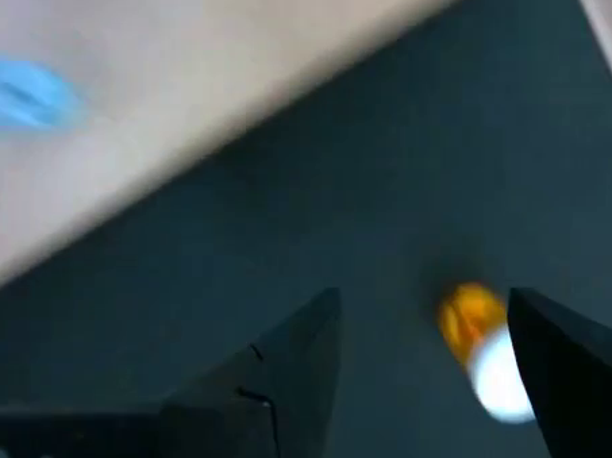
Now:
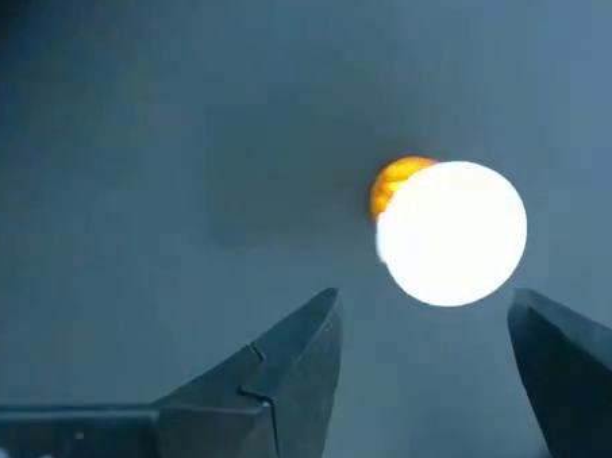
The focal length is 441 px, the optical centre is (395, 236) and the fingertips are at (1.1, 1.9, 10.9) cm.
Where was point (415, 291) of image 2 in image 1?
[495, 413]
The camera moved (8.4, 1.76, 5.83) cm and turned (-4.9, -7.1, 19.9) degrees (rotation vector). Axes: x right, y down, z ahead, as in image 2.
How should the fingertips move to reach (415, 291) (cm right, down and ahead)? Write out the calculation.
In image 1: (495, 413)
Lens distortion: small
With the camera's turn undone = (495, 413) rotated by (4.9, 7.1, -19.9) degrees = (600, 324)
Shift in x = 600 − 415 = 185 px
Pixels from centre = 600 − 395 = 205 px
Depth = (focal length × move right − pixels from centre × move ahead) / shift = (441 × 8.4 − 205 × 5.83) / 185 = (3704.4 − 1195.15) / 185 = 2509.25 / 185 = 13.6 cm
Right of the camera = (x − centre x) × depth / focal length = (415 − 395) × 13.6 / 441 = 0.6 cm
Down from the camera = (y − centre y) × depth / focal length = (291 − 236) × 13.6 / 441 = 1.7 cm
From the fingertips = (right, down, depth) − fingertips = (0.6, 1.7, 13.6) − (1.1, 1.9, 10.9) = (-0.5, -0.2, 2.7) cm
If I closed now, would that point be between the fingertips? no
